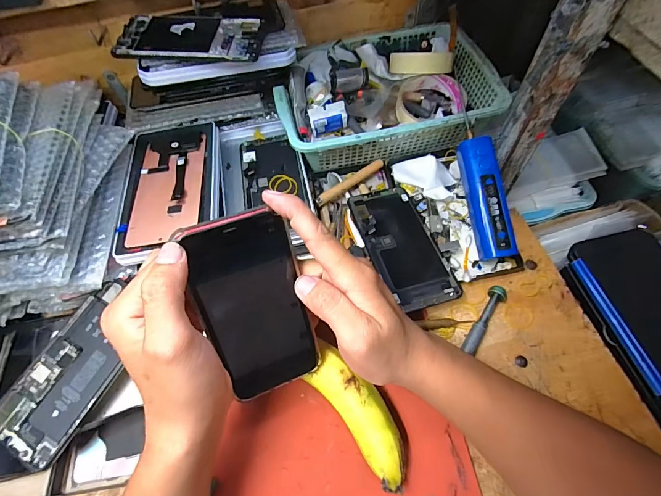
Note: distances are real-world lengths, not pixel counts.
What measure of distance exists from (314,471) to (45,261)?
0.298 meters

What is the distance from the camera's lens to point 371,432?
0.275m

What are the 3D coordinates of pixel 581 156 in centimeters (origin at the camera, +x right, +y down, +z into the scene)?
(38.6, -14.1, 53.0)

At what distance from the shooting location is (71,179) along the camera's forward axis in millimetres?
322

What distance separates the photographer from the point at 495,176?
361 mm

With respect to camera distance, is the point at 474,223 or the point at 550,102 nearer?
the point at 550,102

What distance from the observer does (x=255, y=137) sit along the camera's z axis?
0.444 m

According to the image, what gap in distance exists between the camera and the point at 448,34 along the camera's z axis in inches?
18.71

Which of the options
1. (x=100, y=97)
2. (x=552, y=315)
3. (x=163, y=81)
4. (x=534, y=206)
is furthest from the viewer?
(x=534, y=206)

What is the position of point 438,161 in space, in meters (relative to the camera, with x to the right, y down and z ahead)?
(0.136, -0.109, 0.437)

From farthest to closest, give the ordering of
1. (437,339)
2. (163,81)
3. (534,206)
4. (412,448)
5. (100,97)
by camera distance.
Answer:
(534,206), (100,97), (163,81), (412,448), (437,339)

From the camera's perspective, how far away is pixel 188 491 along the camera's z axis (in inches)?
8.52

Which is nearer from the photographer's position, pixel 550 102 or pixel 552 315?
pixel 550 102

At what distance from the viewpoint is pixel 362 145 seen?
0.415 m

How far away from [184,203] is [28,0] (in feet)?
0.726

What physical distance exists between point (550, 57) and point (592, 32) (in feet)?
0.091

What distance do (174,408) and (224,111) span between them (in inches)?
13.99

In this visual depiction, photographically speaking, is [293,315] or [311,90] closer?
[293,315]

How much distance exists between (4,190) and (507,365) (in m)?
0.456

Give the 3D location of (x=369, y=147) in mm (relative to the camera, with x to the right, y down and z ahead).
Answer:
(47, -122, 419)

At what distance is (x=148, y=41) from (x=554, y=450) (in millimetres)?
509

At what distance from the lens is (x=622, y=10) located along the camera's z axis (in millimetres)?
240

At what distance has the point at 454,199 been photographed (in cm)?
42.3
